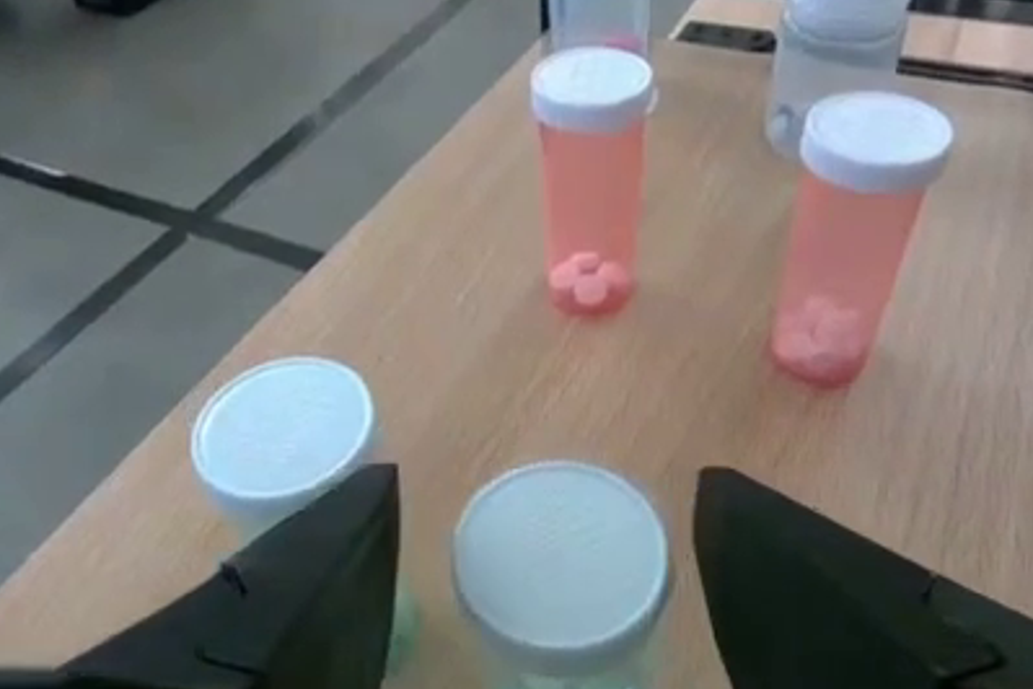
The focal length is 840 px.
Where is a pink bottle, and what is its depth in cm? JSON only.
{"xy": [876, 135], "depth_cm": 15.8}
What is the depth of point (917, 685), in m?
0.062
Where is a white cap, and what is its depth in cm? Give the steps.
Position in the image: (560, 537)
Endpoints: (454, 568), (669, 568)
Size in the image = 669 - 454 = 215 px
Physical size ~ 2.5 cm
Depth = focal length * physical size / size in the image = 840 * 2.5 / 215 = 9.8 cm
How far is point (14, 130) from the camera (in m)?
2.408
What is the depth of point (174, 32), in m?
2.791
